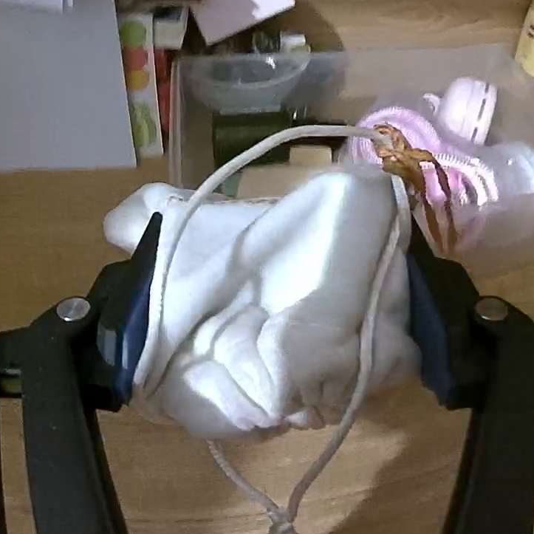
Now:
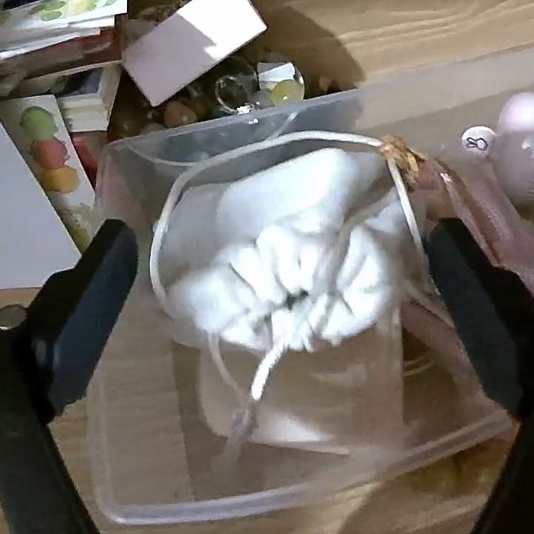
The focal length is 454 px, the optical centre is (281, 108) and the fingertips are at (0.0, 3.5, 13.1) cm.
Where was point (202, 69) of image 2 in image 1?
[246, 25]
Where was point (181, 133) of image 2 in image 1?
[225, 62]
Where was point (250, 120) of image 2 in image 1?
[273, 65]
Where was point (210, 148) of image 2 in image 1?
[243, 78]
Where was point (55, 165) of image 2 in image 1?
[134, 67]
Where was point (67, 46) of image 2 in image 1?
out of view
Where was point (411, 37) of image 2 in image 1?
[390, 38]
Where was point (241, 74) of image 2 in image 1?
[269, 36]
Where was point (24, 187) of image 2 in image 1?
[109, 82]
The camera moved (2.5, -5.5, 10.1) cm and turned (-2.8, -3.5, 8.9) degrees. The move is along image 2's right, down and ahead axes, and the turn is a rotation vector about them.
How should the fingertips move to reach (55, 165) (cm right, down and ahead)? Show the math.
Same point in image 1: (134, 67)
Lens distortion: too large to triangulate
Depth ≈ 19.7 cm
Right of the camera ≈ -10.9 cm
Down from the camera ≈ 2.7 cm
From the fingertips = (right, down, depth) - fingertips = (-10.9, 2.7, 19.7) - (0.0, 3.5, 13.1) = (-10.9, -0.8, 6.6) cm
Between the fingers? no
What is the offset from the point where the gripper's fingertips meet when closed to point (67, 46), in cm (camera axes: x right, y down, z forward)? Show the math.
Same point in image 1: out of view, so can't triangulate
Depth ≈ 17.3 cm
Right of the camera ≈ -8.9 cm
Down from the camera ≈ -2.5 cm
From the fingertips = (right, down, depth) - fingertips = (-8.9, -2.5, 17.3) - (0.0, 3.5, 13.1) = (-8.9, -6.0, 4.2) cm
Between the fingers? no
